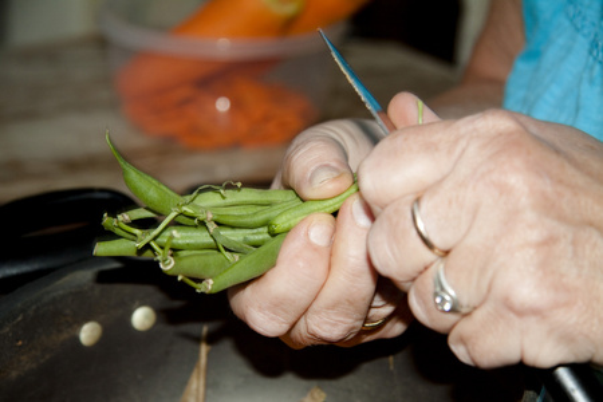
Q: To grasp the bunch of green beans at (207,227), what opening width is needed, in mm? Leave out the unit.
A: 39
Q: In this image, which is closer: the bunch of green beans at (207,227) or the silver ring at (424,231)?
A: silver ring
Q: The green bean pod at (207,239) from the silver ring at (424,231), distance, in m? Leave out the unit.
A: 0.093
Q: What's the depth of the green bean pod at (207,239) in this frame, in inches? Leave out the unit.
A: 13.5
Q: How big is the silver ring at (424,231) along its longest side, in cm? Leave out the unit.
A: 1.9
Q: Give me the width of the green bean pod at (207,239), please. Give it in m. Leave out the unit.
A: 0.008
